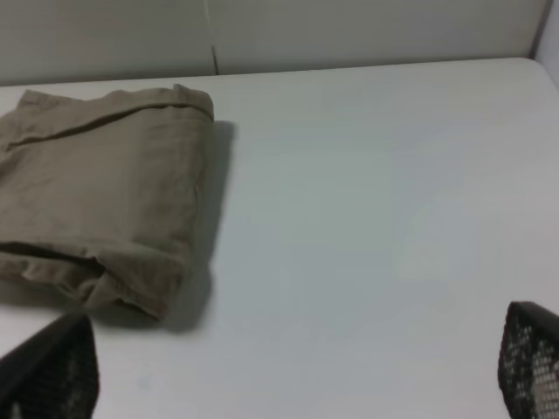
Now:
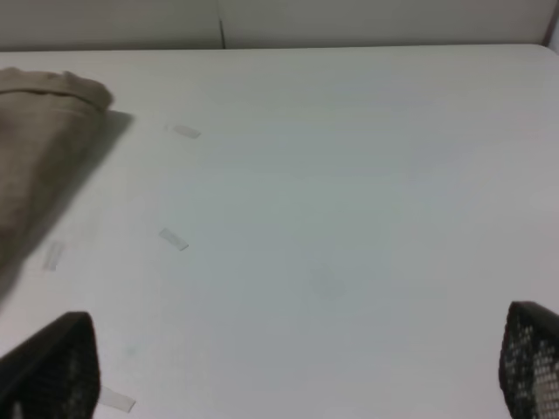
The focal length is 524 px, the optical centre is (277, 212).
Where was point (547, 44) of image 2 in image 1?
[533, 55]
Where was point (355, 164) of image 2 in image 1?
[352, 185]
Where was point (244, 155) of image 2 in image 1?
[244, 181]
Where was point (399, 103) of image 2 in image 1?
[392, 121]
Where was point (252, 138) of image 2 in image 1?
[250, 163]
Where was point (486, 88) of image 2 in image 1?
[475, 103]
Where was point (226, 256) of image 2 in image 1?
[232, 283]
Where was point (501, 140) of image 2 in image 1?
[493, 154]
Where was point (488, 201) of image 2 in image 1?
[485, 216]
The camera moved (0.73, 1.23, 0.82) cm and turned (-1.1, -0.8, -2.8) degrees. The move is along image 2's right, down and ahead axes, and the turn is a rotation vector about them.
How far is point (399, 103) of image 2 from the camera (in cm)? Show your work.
In image 1: (392, 121)
Lens distortion: small
Corrected for the turn = (392, 121) rotated by (1.1, 0.8, 2.8) degrees = (405, 116)
Parallax in y = 116 - 103 = 13 px
Pixels from centre = 116 - 212 = -96 px
Depth = (focal length * move down - pixels from centre * move ahead) / parallax = (524 * 1.23 - (-96) * 0.82) / 13 = (644.52 - (-78.72)) / 13 = 723.24 / 13 = 55.6 cm
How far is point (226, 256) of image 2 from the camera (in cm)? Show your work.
In image 1: (232, 283)
Lens distortion: small
Corrected for the turn = (232, 283) rotated by (1.1, 0.8, 2.8) degrees = (236, 271)
Parallax in y = 271 - 256 = 15 px
Pixels from centre = 271 - 212 = 59 px
Depth = (focal length * move down - pixels from centre * move ahead) / parallax = (524 * 1.23 - 59 * 0.82) / 15 = (644.52 - 48.38) / 15 = 596.14 / 15 = 39.7 cm
